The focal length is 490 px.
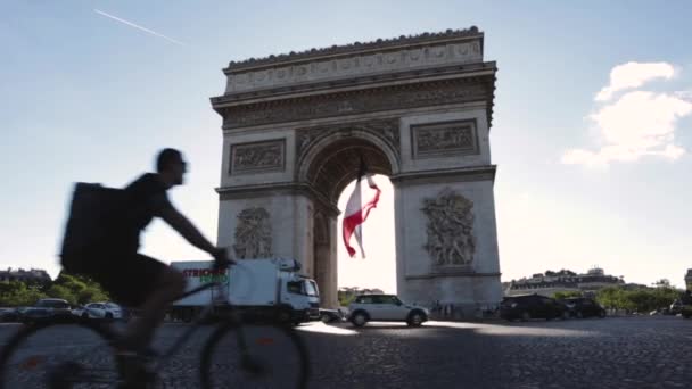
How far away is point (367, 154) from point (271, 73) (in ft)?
22.8

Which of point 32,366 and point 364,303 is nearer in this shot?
point 32,366

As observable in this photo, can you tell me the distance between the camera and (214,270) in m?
3.03

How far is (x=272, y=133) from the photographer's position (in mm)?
26234

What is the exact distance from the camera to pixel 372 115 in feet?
82.0

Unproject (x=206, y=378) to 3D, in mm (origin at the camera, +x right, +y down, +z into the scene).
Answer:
(-836, 1102, 2947)

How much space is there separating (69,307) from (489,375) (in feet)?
86.7

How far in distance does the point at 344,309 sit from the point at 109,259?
33688 millimetres

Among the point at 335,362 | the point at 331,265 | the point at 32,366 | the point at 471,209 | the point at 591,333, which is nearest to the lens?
the point at 32,366

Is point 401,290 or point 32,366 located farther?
point 401,290

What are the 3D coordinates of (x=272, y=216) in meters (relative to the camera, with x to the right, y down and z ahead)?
(-3.70, 1.12, 24.80)

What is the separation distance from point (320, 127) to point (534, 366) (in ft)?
69.3

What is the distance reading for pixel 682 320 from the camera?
20.8 metres

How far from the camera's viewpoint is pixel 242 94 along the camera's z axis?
26500mm

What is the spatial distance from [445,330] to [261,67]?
19220mm

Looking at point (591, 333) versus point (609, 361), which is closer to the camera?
point (609, 361)

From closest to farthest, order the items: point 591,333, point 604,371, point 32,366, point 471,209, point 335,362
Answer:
point 32,366 → point 604,371 → point 335,362 → point 591,333 → point 471,209

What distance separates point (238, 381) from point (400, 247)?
20.3 metres

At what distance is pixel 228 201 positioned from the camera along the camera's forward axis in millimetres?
25703

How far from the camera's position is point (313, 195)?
85.9ft

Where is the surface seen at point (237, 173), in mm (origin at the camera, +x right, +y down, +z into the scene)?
(-5773, -1118, 26109)

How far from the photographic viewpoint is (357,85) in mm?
24844

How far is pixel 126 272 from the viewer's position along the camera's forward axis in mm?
2934
